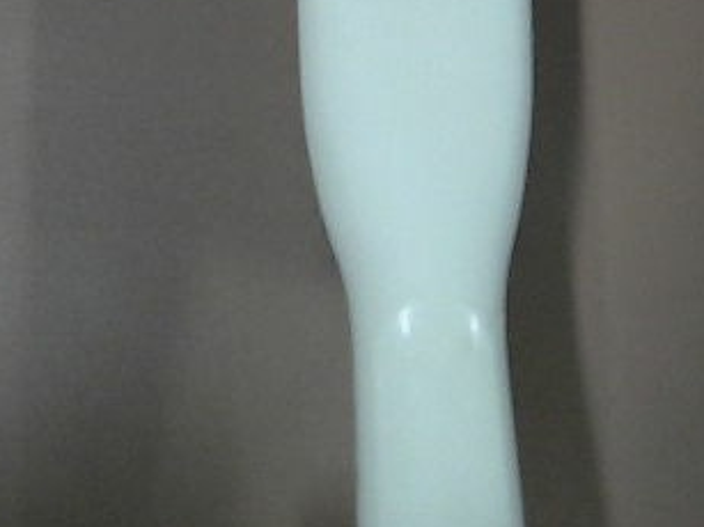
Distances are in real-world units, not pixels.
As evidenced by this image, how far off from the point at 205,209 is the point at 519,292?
0.068 meters

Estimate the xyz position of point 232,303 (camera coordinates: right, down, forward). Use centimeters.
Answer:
(-2.5, 0.8, 22.0)

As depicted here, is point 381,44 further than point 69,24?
No

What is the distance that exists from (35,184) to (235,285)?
4.7 centimetres

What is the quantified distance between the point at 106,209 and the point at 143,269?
0.049 feet

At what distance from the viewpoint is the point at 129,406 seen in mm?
217

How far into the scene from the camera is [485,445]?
0.156 meters

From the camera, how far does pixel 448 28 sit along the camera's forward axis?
0.166 meters

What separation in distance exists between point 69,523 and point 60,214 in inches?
2.47

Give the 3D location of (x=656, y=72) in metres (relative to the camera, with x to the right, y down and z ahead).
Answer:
(0.065, -0.041, 0.227)

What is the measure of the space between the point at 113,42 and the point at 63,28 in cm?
1.1

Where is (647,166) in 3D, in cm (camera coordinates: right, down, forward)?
(6.3, -2.1, 22.5)

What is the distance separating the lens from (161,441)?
21.7 centimetres

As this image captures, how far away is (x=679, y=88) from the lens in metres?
0.227

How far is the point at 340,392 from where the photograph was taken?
21.9 centimetres

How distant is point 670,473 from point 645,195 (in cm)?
5.7

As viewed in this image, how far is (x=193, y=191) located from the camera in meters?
0.223

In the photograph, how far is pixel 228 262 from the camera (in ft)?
0.725

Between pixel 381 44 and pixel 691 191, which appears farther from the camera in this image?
pixel 691 191

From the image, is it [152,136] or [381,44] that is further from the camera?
[152,136]

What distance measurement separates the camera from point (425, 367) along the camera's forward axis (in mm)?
157
